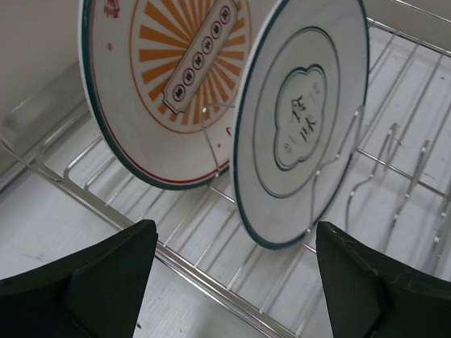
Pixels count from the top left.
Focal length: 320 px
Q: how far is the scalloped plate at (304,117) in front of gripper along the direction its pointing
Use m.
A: Roughly 0.099 m ahead of the tips.
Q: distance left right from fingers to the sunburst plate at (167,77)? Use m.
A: That's 0.048 m to the left.
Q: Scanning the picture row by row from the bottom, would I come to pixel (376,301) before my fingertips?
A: Yes.
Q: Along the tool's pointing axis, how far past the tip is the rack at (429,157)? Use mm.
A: Around 154 mm forward.
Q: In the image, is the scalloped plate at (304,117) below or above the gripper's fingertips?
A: The scalloped plate at (304,117) appears above the gripper's fingertips in the image.
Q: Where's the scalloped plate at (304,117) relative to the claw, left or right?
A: I'd say right.
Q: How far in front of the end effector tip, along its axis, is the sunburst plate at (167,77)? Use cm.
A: 11.1 cm.
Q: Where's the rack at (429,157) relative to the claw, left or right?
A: My answer: right.
